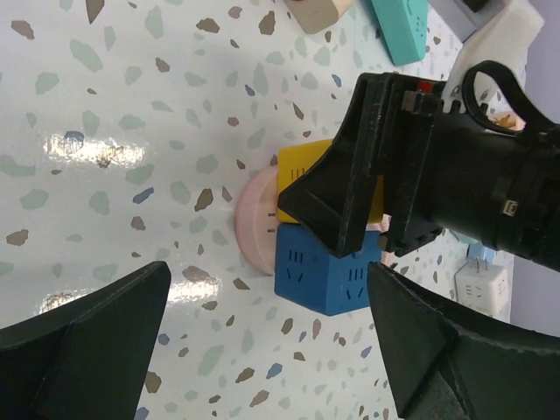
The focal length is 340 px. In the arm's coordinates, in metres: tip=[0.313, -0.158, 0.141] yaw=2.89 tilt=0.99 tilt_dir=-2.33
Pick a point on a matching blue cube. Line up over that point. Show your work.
Matching blue cube: pixel (324, 271)
Going straight down, the gripper lands at: (168, 243)
Gap right in the picture: about 0.082 m
Gap up in the picture: about -0.018 m
Picture right, in the arm's axes = (cos(yaw), sin(yaw)) = (cos(2.89), sin(2.89)) = (-0.969, 0.249)
Picture up, in the arm's axes = (-sin(yaw), cos(yaw)) = (-0.249, -0.969)
Move = gap right * picture right + gap up * picture up = 0.082 * (-0.969, 0.249) + (-0.018) * (-0.249, -0.969) = (-0.075, 0.038) m
Goal = tip + move = (0.313, -0.158) + (-0.075, 0.038) = (0.238, -0.120) m
Length of the move = sqrt((-0.075)^2 + 0.038^2) = 0.084 m
Lined up before moving (within 0.02 m)? 0.084 >= 0.02, so no
